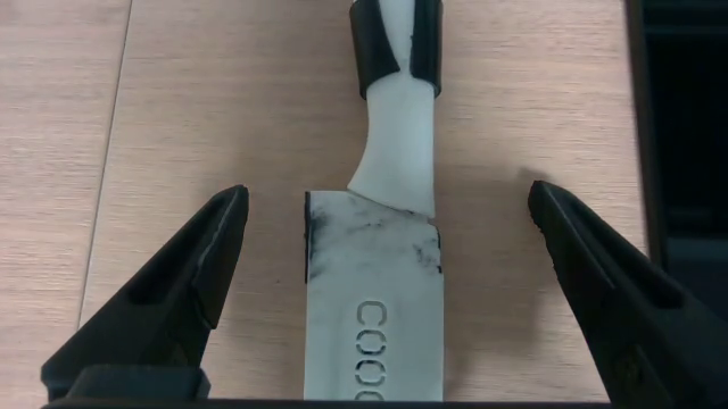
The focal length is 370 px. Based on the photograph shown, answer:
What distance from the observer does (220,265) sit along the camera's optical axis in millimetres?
101

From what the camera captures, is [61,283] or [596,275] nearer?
[596,275]

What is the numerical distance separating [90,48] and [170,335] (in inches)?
6.05

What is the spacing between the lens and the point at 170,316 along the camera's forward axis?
7.5 cm

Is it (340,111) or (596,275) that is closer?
(596,275)

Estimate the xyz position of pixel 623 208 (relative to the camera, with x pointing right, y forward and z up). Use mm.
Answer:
(99, 140, -1)

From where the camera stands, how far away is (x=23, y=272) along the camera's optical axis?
0.491 ft

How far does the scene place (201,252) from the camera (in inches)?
3.62

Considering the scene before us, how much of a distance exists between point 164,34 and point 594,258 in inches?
7.19

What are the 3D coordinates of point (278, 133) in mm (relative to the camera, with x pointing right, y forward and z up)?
(-36, 156, 30)

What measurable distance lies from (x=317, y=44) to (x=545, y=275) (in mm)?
131

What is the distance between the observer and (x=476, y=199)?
0.146 m

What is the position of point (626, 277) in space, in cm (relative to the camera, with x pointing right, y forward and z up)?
(5.9, 8.3, -1.6)

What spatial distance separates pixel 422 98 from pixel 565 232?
0.062 m

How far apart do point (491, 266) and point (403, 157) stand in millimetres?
55

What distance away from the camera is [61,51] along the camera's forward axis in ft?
0.538

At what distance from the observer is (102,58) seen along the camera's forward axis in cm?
16.2

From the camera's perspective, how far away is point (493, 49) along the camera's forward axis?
15.7cm

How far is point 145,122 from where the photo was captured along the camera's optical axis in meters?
0.159

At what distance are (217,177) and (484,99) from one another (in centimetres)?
11.5
